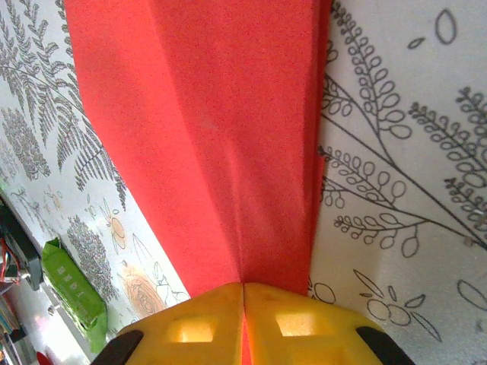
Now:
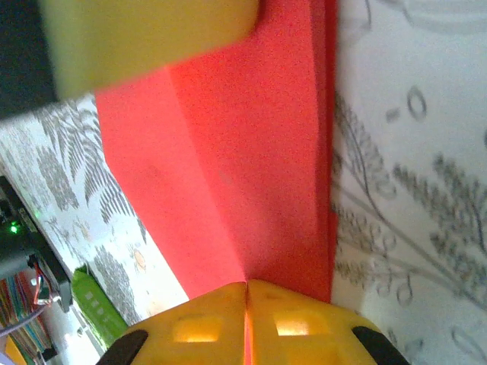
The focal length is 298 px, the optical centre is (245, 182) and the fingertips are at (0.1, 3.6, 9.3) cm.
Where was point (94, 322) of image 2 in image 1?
[67, 297]
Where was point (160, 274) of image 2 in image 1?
[141, 242]
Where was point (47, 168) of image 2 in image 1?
[14, 133]
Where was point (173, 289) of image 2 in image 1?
[155, 257]
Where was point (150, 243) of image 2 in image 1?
[129, 209]
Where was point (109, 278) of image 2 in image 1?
[84, 251]
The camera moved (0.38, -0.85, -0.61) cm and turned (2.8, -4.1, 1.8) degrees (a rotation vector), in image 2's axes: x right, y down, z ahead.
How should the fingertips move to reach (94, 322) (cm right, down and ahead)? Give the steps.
Match in image 1: (67, 297)
Lens distortion: small
With the camera's turn undone = (67, 297) rotated by (-2.8, 4.1, -1.8) degrees = (95, 314)
Parallax in y = 314 - 322 = -8 px, too small to triangulate
Estimated depth ≈ 21.0 cm
Right of the camera ≈ -10.8 cm
Down from the camera ≈ 10.0 cm
Offset = (right, down, depth) - fingertips = (-10.8, 10.0, 21.0) - (0.1, 3.6, 9.3) = (-10.9, 6.4, 11.7) cm
Would the fingertips close on that exact spot? no
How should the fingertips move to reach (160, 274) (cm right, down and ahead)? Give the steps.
Match in image 1: (141, 242)
Lens distortion: small
With the camera's turn undone = (141, 242) rotated by (-2.8, 4.1, -1.8) degrees = (165, 259)
Parallax in y = 259 - 274 = -15 px
Pixels from centre = 259 - 182 = 77 px
Depth = (focal length × move down - pixels from centre × move ahead) / parallax = (298 × (-0.85) - 77 × (-0.61)) / (-15) = (-253.3 - (-46.97)) / (-15) = -206.33 / (-15) = 13.8 cm
Right of the camera = (x - centre x) × depth / focal length = (160 - 245) × 13.8 / 298 = -3.9 cm
Down from the camera = (y - centre y) × depth / focal length = (274 - 182) × 13.8 / 298 = 4.3 cm
Offset = (right, down, depth) - fingertips = (-3.9, 4.3, 13.8) - (0.1, 3.6, 9.3) = (-4.0, 0.7, 4.5) cm
Would the fingertips close on that exact spot? no
